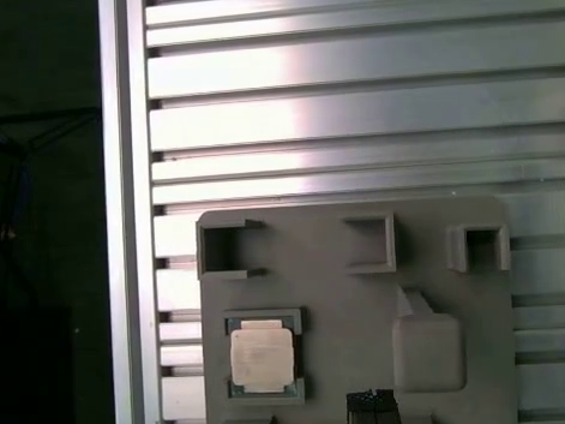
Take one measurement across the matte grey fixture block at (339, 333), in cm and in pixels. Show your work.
Physical span ~ 21.8 cm
Endpoints: (203, 341), (513, 324)
Span in pixels = sqrt((513 - 203)**2 + (341 - 324)**2) = 310 px
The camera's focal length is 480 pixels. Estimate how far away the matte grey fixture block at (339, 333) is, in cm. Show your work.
Depth = focal length * physical span / span in pixels = 480 * 21.8 / 310 = 33.8 cm
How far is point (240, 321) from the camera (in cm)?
32.9
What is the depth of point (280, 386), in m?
0.322
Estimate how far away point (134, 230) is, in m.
0.359
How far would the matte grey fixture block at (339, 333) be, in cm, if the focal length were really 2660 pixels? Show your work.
Depth = focal length * physical span / span in pixels = 2660 * 21.8 / 310 = 187.1 cm
